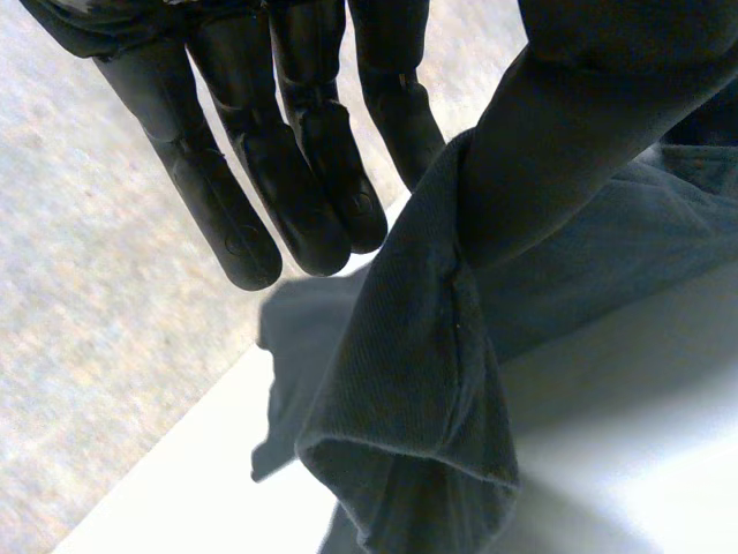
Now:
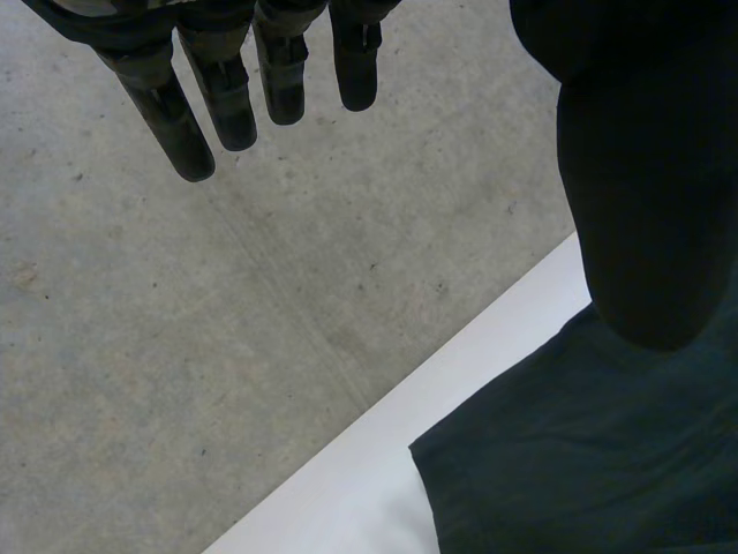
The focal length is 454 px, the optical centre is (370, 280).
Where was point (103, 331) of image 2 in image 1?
[46, 244]
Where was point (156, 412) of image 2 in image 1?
[116, 312]
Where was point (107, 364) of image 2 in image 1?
[58, 274]
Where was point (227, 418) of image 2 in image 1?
[184, 310]
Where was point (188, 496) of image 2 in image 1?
[160, 379]
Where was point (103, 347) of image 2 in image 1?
[50, 259]
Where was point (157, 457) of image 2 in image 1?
[125, 351]
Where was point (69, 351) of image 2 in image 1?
[16, 266]
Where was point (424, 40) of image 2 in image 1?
out of view
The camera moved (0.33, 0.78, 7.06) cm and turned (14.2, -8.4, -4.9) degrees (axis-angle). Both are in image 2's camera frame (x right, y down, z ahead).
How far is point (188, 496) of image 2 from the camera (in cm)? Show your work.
Same point in image 1: (160, 379)
Lens distortion: small
With the camera's turn undone = (160, 379) rotated by (-14.2, 8.4, 4.9) degrees = (210, 480)
Parallax in x = 210 - 188 = 22 px
Pixels from centre = 210 - 370 = -160 px
Depth = (focal length * move right - pixels from centre * move ahead) / parallax = (454 * 0.33 - (-160) * 7.06) / 22 = (149.82 - (-1129.6)) / 22 = 1279.42 / 22 = 58.2 cm
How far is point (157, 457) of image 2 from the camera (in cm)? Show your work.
Same point in image 1: (125, 351)
Lens distortion: small
With the camera's turn undone = (125, 351) rotated by (-14.2, 8.4, 4.9) degrees = (183, 445)
Parallax in x = 183 - 157 = 26 px
Pixels from centre = 183 - 370 = -187 px
Depth = (focal length * move right - pixels from centre * move ahead) / parallax = (454 * 0.33 - (-187) * 7.06) / 26 = (149.82 - (-1320.22)) / 26 = 1470.04 / 26 = 56.5 cm
